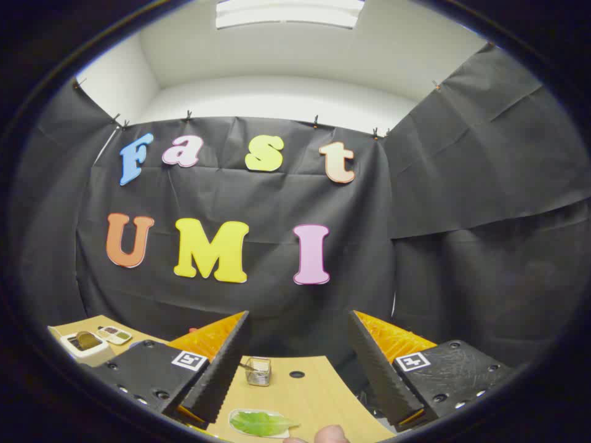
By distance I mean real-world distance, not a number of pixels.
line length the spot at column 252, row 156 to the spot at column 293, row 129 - 320 millimetres
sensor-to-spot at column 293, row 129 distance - 1048 millimetres
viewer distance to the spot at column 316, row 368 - 544 millimetres
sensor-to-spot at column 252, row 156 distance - 976 millimetres
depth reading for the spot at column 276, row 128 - 1033 millimetres
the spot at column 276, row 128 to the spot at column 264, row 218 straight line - 609 millimetres
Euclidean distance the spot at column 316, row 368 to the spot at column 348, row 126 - 1487 millimetres
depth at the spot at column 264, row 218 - 924 millimetres
